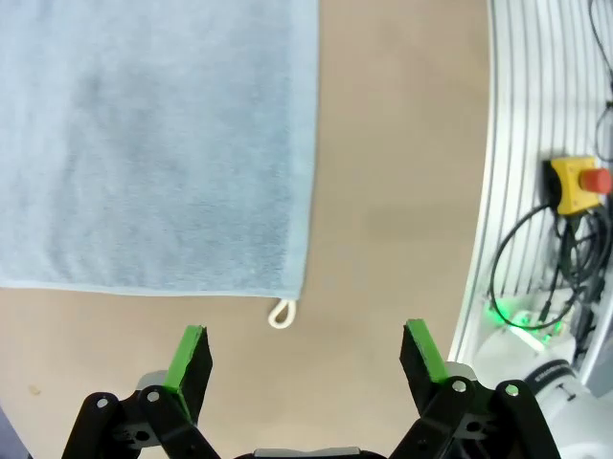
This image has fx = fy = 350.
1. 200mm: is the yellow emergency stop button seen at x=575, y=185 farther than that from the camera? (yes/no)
Yes
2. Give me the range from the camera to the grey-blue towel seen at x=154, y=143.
About 25.0cm
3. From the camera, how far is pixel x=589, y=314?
About 51.8cm
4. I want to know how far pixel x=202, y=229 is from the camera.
About 27.3cm
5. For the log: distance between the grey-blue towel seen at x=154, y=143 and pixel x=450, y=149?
About 24.3cm
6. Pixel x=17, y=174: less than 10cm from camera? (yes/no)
No
